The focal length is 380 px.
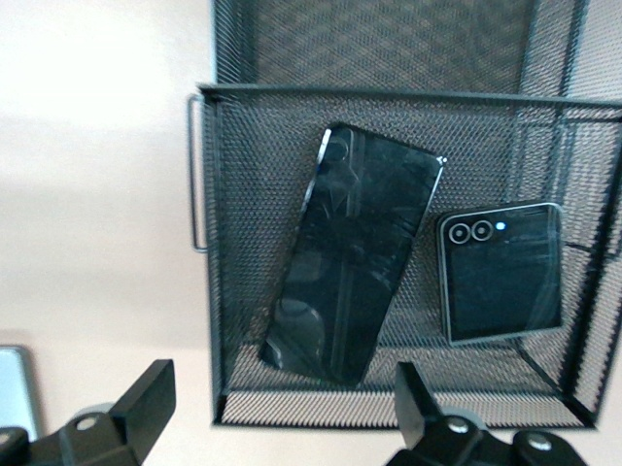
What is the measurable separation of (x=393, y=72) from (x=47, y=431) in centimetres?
51.4

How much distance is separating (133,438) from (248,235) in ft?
0.461

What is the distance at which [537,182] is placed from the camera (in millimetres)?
320

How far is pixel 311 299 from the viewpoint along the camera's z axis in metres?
0.226

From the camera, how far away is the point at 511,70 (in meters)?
0.328

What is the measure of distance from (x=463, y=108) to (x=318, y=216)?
100 millimetres

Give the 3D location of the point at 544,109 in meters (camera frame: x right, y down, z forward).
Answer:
(0.126, -0.068, 0.203)

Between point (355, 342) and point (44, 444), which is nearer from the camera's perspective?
point (44, 444)

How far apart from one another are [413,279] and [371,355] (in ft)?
0.195

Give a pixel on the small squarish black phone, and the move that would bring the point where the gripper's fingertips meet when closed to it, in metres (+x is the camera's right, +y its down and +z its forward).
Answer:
(501, 273), offset (0.124, -0.037, 0.060)

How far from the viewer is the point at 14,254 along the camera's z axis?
1.178 ft

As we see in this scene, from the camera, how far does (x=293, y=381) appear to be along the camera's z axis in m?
0.263

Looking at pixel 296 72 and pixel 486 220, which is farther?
pixel 296 72

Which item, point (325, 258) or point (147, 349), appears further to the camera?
point (147, 349)

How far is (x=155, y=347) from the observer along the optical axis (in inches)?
15.21

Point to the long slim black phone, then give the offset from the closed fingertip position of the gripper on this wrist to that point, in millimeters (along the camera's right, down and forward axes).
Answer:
(352, 252), offset (33, -49, 57)

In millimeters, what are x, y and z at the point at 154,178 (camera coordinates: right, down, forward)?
(-147, -52, 346)

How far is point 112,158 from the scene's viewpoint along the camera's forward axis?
34.1 cm

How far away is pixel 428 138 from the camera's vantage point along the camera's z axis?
218mm
